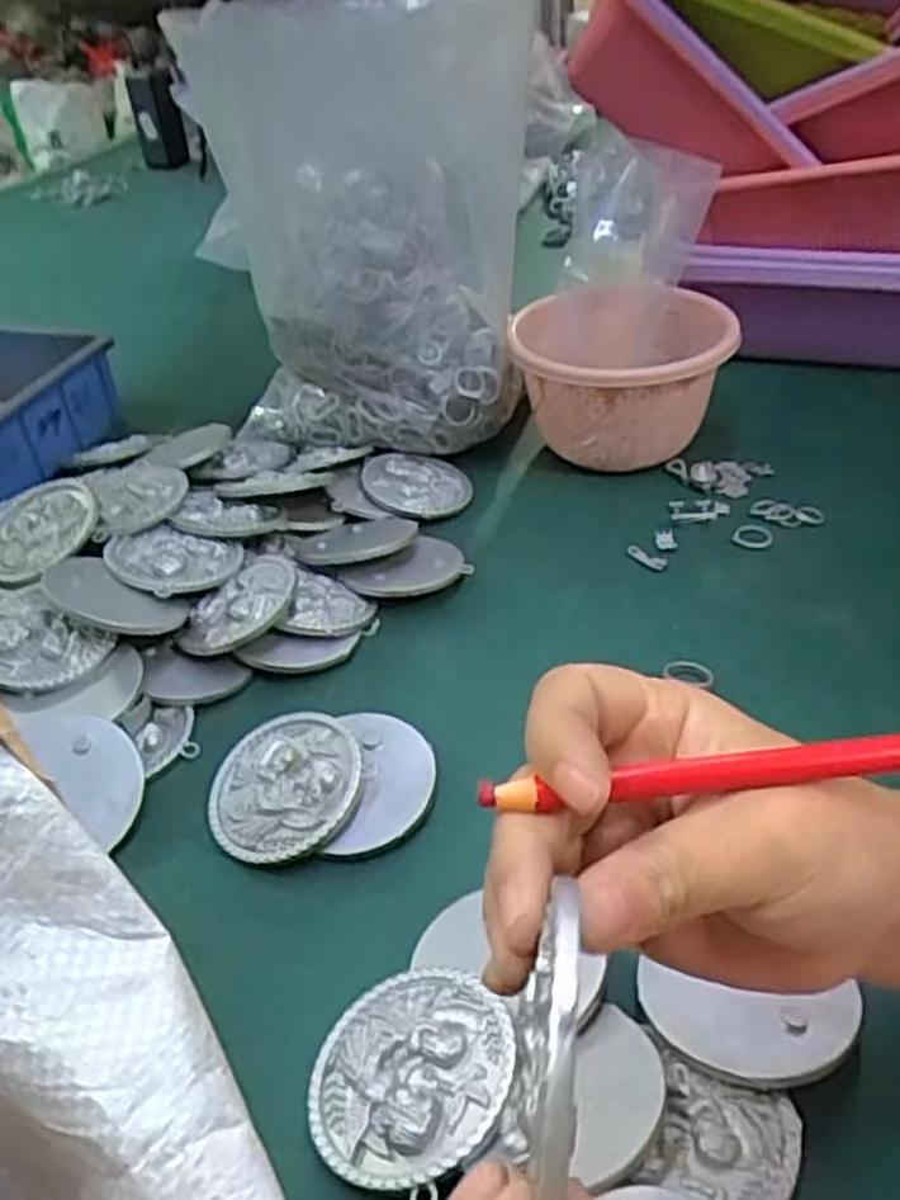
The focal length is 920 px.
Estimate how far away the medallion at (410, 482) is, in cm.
62.6
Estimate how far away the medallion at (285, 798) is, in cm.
41.9
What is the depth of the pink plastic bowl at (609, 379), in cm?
63.4
